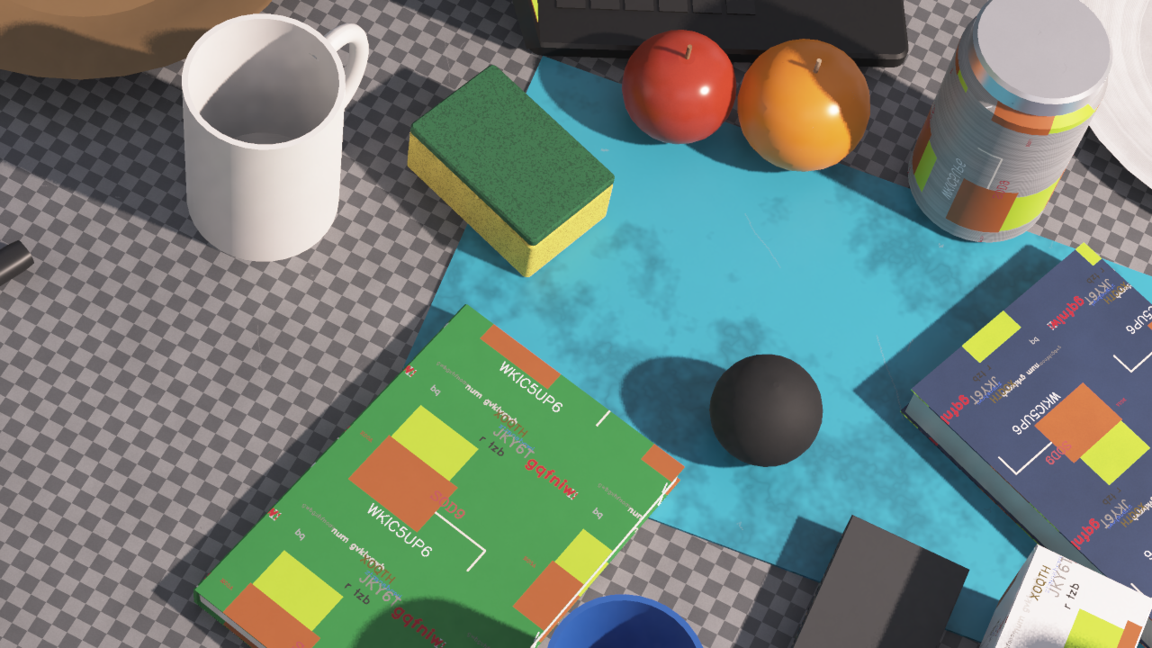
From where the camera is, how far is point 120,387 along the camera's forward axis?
4.222ft

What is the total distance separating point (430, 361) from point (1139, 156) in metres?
0.413

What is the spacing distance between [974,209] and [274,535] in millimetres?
405

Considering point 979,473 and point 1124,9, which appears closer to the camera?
point 979,473

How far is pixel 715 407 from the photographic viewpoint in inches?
50.23

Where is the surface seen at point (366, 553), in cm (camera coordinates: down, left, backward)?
(11.1, 10.1, -124.0)

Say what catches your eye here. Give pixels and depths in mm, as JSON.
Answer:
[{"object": "jar", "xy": [1009, 116], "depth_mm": 1276}, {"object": "sponge", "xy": [509, 170], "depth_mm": 1324}]

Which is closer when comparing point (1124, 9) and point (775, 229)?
point (775, 229)

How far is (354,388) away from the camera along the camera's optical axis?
1.301 metres

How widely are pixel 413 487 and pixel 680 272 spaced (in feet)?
0.645

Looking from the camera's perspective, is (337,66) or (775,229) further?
(775,229)

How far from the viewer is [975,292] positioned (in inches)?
53.82

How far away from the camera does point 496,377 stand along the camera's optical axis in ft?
4.240

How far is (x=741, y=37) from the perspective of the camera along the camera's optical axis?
4.647 ft

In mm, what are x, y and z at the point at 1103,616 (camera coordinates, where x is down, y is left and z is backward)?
(138, -248, -1207)

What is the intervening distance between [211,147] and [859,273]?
0.354 meters

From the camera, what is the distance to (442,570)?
124.0 cm

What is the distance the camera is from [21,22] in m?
1.373
